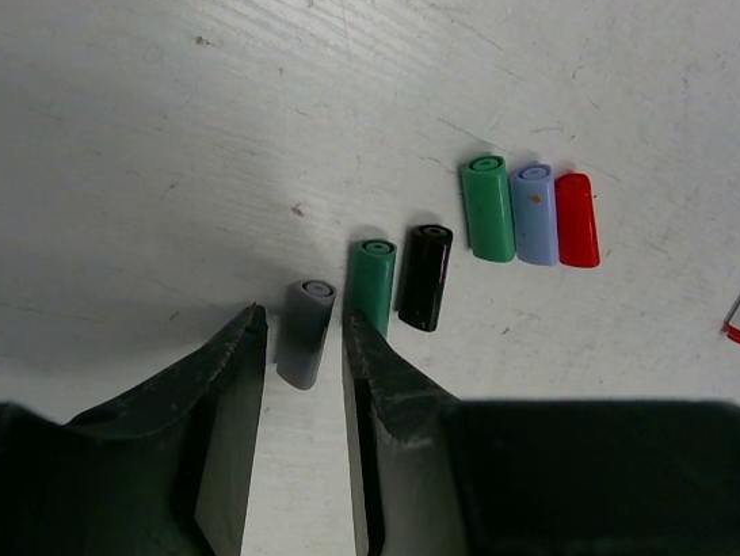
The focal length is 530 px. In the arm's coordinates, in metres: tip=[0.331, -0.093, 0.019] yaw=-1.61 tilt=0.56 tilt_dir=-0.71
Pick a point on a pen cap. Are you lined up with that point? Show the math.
Pen cap: pixel (531, 186)
Where the gripper would land: (302, 319)
Offset right in the image ≈ 0.069 m
Offset up in the image ≈ 0.033 m
Image right, in the arm's axes = (cos(yaw), sin(yaw)) = (cos(-1.61), sin(-1.61)) = (-0.039, -0.999)
Image up, in the arm's axes = (-sin(yaw), cos(yaw)) = (0.999, -0.039)
Move = offset right * image right + offset up * image up = 0.069 * (-0.039, -0.999) + 0.033 * (0.999, -0.039) = (0.030, -0.070) m
Target = tip + move = (0.331, -0.093) + (0.030, -0.070) = (0.361, -0.163) m
Distance to move = sqrt(0.030^2 + (-0.070)^2) = 0.076 m
Lined up (within 0.02 m)? 0.076 >= 0.02, so no
